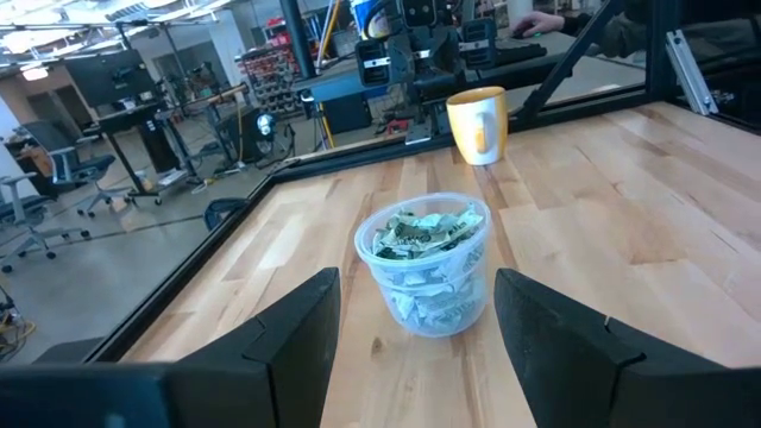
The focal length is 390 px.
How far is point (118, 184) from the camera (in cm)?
362.7
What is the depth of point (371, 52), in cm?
52.1
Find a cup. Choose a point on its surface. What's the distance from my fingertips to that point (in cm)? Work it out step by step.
Where the fingertips would meet: at (419, 285), depth ≈ 11.0 cm
Cup: at (484, 112), depth ≈ 45.4 cm
Ahead = object depth - fingertip depth = 45.4 - 11.0 = 34.4 cm
Right of the fingertips ≈ 10.9 cm
Down from the fingertips ≈ -14.4 cm
Total distance = sqrt(ahead^2 + right^2 + down^2) = sqrt(34.4^2 + 10.9^2 + (-14.4)^2) = 38.9 cm
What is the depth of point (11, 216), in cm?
337.0
